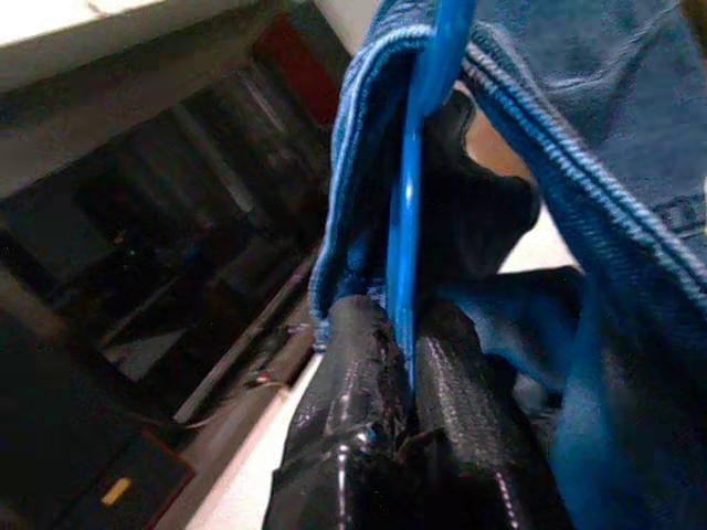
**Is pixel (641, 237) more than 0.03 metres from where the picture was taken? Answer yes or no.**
yes

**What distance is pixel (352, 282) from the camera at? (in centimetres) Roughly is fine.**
12 centimetres

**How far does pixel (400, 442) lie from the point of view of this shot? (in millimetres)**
61 millimetres

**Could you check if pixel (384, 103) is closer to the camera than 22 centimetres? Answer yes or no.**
yes

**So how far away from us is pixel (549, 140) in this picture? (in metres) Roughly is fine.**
0.08 metres

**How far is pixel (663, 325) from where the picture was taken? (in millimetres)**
75 millimetres

